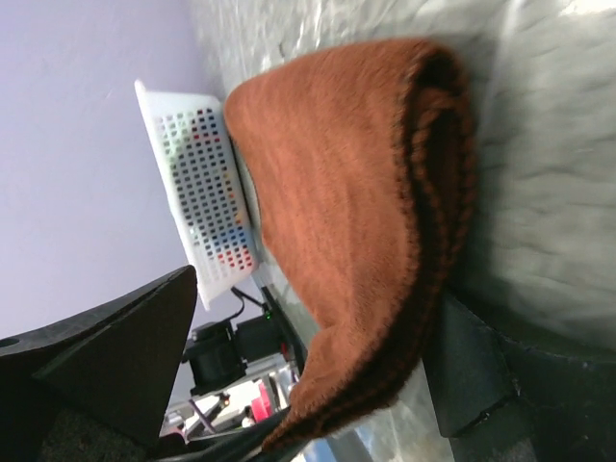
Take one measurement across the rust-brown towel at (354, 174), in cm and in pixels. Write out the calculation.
Physical size: about 12.5 cm
Edge pixels: (340, 47), (382, 406)
Apparent size = sqrt((382 - 340)^2 + (406 - 47)^2) = 361 px
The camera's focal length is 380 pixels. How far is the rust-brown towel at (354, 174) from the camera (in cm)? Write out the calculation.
Depth = focal length * physical size / apparent size = 380 * 12.5 / 361 = 13.2 cm
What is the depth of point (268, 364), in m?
0.583
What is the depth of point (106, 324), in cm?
8.9
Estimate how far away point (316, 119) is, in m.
0.155
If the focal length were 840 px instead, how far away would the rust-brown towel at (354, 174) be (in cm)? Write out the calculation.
Depth = focal length * physical size / apparent size = 840 * 12.5 / 361 = 29.1 cm
